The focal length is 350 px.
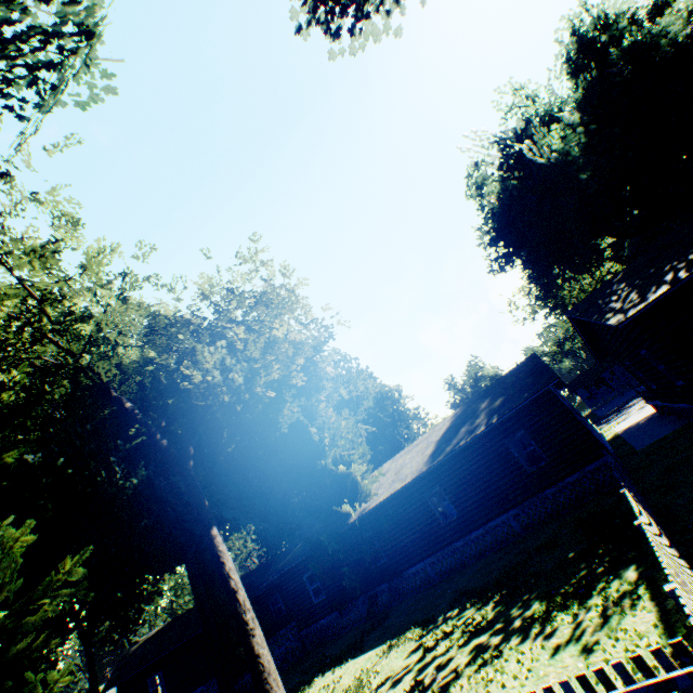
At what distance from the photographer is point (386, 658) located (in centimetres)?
1176

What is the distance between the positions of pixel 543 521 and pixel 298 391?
49.9ft

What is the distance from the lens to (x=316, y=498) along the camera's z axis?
2106 centimetres

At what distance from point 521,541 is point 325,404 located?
1295 centimetres

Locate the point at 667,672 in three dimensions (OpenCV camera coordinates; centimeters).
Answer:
(297, 302, 321)

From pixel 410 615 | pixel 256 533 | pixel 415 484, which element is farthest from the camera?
pixel 256 533

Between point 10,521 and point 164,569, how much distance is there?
993 centimetres

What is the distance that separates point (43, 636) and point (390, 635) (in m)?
11.6

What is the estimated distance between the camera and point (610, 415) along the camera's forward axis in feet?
132

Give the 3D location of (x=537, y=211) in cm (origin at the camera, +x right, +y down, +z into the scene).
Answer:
(1564, -1103, 2836)

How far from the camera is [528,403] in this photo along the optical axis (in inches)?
627

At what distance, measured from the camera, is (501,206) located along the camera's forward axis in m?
29.9

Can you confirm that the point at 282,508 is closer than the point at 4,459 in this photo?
No

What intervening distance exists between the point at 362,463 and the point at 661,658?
65.5ft

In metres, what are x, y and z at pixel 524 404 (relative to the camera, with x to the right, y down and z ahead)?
(8.23, 2.67, 16.00)

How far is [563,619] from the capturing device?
7477 mm

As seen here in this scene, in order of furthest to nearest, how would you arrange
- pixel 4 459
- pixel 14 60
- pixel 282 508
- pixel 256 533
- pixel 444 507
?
pixel 256 533, pixel 444 507, pixel 282 508, pixel 4 459, pixel 14 60

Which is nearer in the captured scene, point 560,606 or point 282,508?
point 560,606

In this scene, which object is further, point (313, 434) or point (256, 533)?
point (256, 533)

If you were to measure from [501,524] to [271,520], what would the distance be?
39.8 feet

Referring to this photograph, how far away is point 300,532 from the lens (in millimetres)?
26359

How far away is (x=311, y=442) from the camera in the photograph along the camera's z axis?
21031mm

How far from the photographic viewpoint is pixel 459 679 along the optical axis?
7.81 m
